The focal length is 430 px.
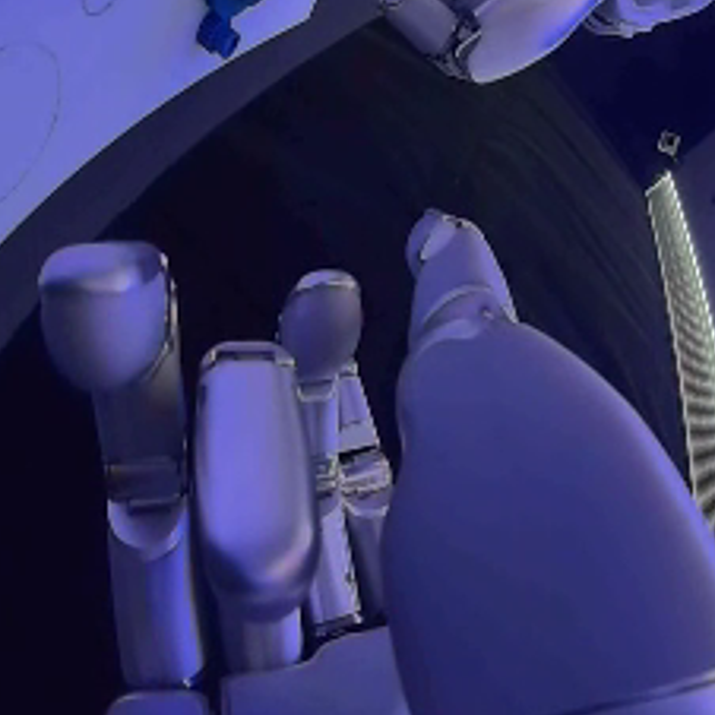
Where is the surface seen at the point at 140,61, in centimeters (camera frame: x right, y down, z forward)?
(-12.2, -12.6, 19.8)

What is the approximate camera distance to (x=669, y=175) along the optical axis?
233.9cm

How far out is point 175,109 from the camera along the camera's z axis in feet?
0.95

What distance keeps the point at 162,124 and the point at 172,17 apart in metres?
0.10

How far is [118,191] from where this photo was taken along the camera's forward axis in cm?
27.8

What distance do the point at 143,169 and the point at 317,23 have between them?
24.1cm

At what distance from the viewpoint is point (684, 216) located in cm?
207.9

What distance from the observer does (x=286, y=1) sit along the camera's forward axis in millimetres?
304

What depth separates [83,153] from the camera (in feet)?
0.66

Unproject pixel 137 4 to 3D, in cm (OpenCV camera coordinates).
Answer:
(-11.0, -13.2, 16.7)

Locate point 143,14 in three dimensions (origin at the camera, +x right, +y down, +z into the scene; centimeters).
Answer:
(-11.1, -13.4, 17.5)

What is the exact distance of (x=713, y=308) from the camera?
65.57 inches

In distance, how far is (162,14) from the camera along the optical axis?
18.7 cm

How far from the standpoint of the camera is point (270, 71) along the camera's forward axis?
0.40 m
